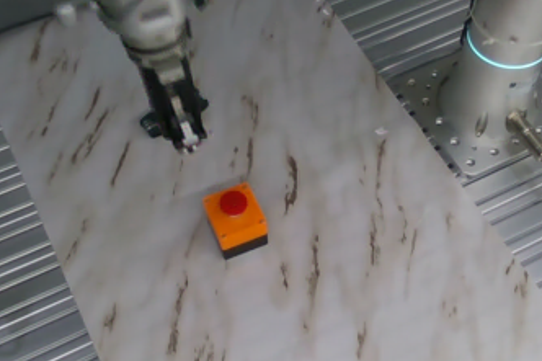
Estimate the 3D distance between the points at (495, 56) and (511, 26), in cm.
6.2
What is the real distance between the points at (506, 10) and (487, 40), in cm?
6.5
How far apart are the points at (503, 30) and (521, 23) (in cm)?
2.8
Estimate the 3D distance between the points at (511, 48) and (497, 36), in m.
0.027
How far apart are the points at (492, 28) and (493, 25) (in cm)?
0.7
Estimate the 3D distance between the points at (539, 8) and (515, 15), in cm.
3.3
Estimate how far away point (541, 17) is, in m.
1.007
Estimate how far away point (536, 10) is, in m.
0.994
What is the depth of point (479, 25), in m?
1.067
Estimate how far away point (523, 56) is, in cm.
107.2
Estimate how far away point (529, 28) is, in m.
1.023
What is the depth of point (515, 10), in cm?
100.2
